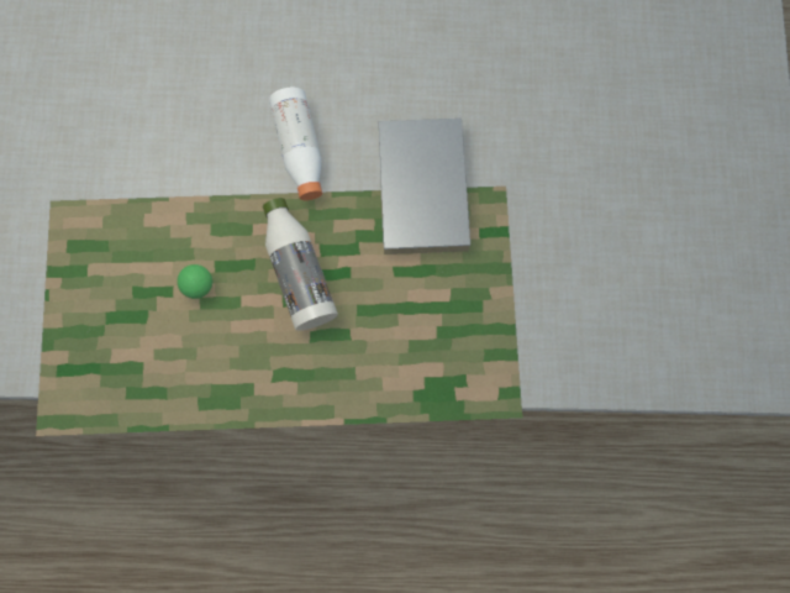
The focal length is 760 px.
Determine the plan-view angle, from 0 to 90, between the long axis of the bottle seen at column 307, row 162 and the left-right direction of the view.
76°

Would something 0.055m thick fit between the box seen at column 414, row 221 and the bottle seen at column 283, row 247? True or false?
true

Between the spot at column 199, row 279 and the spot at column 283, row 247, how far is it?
0.109m

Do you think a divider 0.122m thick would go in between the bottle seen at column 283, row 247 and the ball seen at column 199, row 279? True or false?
false

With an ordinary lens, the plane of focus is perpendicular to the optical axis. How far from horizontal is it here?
12°

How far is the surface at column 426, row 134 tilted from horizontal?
0°

